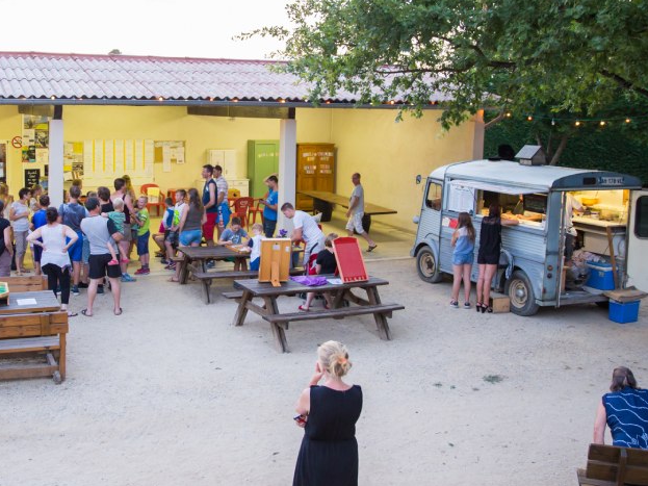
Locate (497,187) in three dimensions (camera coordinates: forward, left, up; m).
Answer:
(12.61, -2.41, 0.76)

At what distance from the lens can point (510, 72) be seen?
1309 centimetres

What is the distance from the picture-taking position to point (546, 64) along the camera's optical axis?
10543mm

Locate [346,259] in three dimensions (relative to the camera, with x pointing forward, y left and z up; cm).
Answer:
(1137, -29, -21)

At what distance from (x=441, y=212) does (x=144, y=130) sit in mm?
8379

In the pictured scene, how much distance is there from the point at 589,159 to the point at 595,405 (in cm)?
2000

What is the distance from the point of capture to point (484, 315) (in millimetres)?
12313

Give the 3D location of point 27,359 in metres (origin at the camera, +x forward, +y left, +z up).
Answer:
(9.56, 3.19, -1.25)

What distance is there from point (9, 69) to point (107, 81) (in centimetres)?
178

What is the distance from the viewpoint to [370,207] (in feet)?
62.1

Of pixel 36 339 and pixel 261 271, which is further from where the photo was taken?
pixel 261 271

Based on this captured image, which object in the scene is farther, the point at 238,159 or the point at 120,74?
the point at 238,159

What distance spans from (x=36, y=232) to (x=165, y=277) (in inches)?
122

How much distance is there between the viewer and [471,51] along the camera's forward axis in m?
12.0

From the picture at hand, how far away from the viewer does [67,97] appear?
13.5m

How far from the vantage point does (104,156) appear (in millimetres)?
19259

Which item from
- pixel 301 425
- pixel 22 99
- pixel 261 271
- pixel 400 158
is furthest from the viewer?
pixel 400 158

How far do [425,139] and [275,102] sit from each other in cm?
461

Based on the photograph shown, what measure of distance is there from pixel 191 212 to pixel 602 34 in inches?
263

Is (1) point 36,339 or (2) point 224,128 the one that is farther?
(2) point 224,128

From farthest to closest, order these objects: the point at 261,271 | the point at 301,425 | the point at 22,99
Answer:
1. the point at 22,99
2. the point at 261,271
3. the point at 301,425

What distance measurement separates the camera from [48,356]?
30.7 ft

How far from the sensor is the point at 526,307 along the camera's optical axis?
40.2 ft
